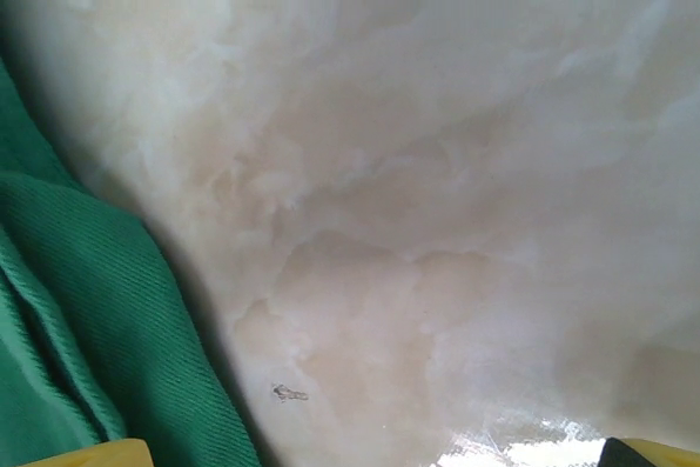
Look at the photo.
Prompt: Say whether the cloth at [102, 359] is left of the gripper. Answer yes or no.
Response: Yes.

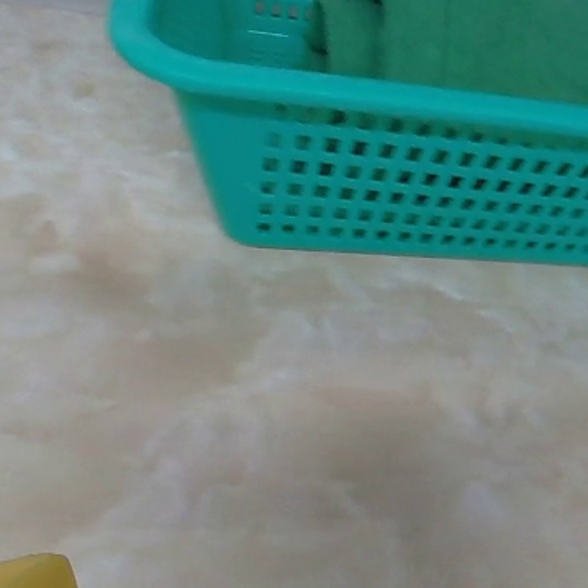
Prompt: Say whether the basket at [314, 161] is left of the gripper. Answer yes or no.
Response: Yes.

